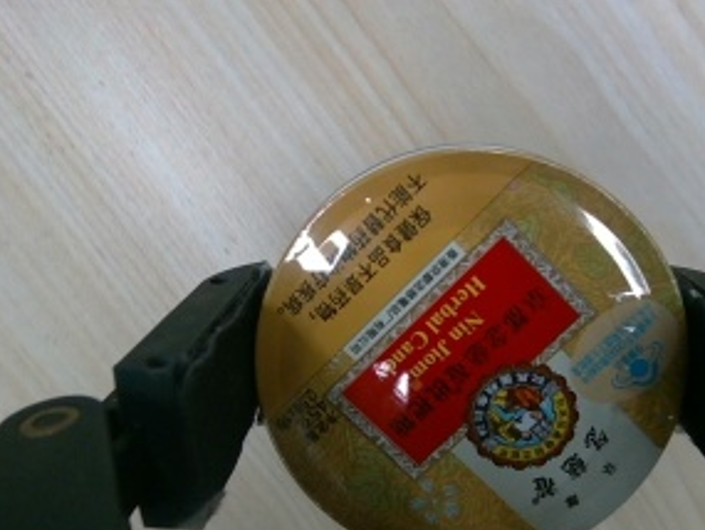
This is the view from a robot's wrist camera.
How far off is pixel (471,444) from whoever took this picture, in millimetres? Estimated at 78 millimetres.
What is the distance between the camera and pixel (627,352), in millimetres? It's 74 millimetres away.
Find the round gold-and-red glossy candy tin and give the pixel. If something is missing from the image, reply "unknown". (471,370)
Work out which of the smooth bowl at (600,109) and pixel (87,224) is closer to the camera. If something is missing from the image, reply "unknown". unknown
